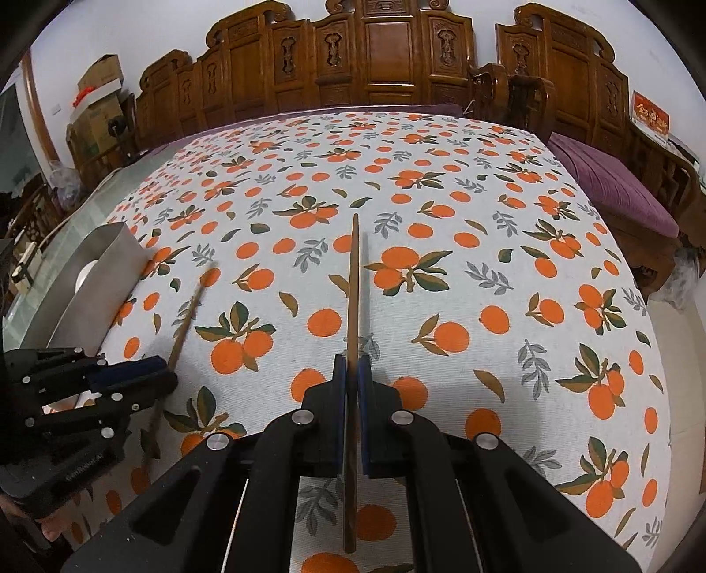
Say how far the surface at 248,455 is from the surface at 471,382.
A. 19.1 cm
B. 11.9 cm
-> B
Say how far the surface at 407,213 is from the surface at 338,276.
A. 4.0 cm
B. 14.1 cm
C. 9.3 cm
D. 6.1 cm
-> C
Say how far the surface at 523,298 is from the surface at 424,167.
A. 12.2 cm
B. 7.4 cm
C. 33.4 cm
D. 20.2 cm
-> D
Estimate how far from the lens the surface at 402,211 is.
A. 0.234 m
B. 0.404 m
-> A
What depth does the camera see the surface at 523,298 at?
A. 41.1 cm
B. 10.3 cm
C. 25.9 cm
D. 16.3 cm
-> D
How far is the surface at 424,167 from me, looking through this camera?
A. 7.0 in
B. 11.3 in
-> B
